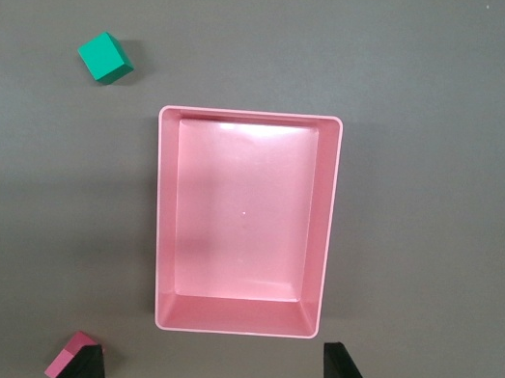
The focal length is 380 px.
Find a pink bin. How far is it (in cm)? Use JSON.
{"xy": [246, 182], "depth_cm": 60.3}
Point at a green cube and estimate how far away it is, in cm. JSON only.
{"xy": [108, 64], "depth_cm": 52.1}
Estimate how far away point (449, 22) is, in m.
0.547
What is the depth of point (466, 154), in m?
0.588
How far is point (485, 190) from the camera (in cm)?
60.0
